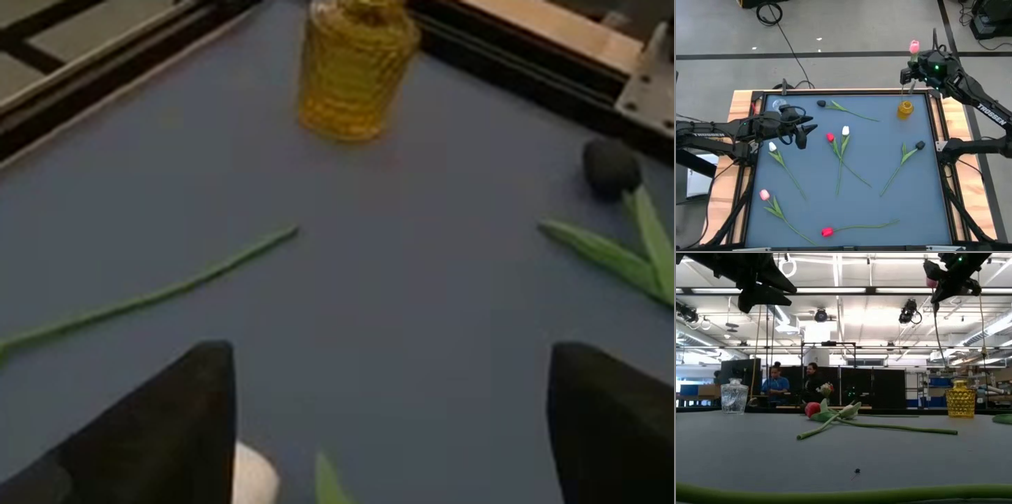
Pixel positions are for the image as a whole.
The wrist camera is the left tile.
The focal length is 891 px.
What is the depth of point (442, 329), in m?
0.474
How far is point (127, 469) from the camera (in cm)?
7.2
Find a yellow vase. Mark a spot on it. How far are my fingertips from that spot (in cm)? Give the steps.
Where the fingertips would meet: pixel (402, 390), depth: about 11.0 cm
Yellow vase: pixel (357, 59), depth: about 55.1 cm
Ahead = object depth - fingertip depth = 55.1 - 11.0 = 44.1 cm
Right of the fingertips: about 1.3 cm
Down from the fingertips: about -12.9 cm
Distance = sqrt(ahead^2 + right^2 + down^2) = sqrt(44.1^2 + 1.3^2 + (-12.9)^2) = 46.0 cm
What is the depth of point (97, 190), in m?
0.501
